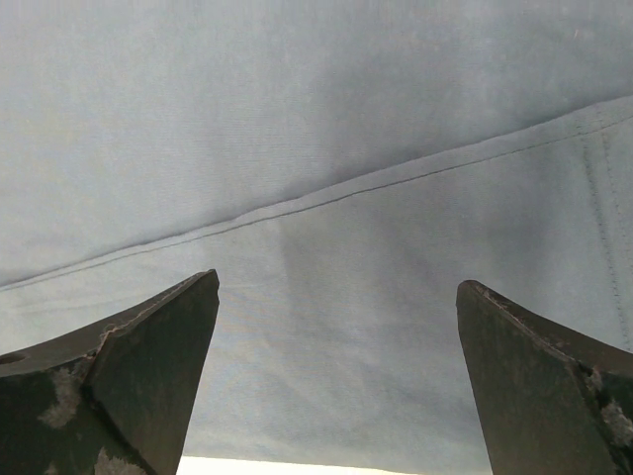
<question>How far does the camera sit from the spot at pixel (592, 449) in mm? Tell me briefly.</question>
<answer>The depth is 67 millimeters.</answer>
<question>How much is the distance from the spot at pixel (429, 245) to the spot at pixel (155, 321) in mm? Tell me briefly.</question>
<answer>Roughly 111 millimeters.</answer>
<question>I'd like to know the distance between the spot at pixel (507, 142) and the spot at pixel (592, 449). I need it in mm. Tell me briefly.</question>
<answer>It comes to 117 millimeters.</answer>
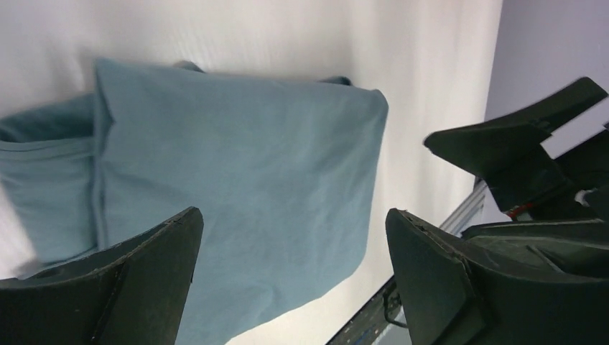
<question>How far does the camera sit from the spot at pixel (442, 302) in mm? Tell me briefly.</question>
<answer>The depth is 90 millimeters.</answer>
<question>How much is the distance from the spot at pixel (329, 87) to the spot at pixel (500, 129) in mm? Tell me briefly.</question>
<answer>Roughly 137 millimeters.</answer>
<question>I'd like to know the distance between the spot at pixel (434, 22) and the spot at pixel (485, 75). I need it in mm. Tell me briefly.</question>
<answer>It comes to 224 millimeters.</answer>
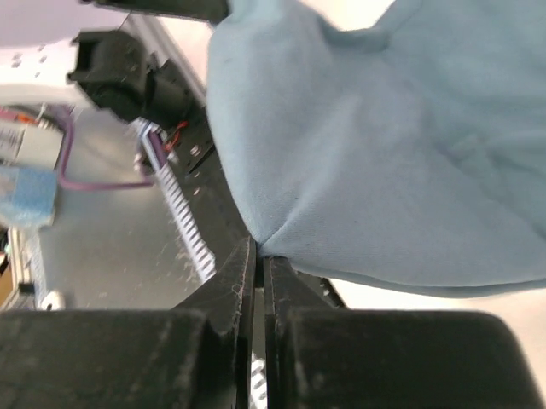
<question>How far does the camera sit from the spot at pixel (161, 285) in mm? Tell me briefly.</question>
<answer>The depth is 470 millimeters.</answer>
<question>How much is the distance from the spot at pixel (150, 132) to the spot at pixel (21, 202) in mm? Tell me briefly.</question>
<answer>Roughly 306 millimeters.</answer>
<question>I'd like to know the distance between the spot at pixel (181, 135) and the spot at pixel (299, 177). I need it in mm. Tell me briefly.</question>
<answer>It comes to 367 millimeters.</answer>
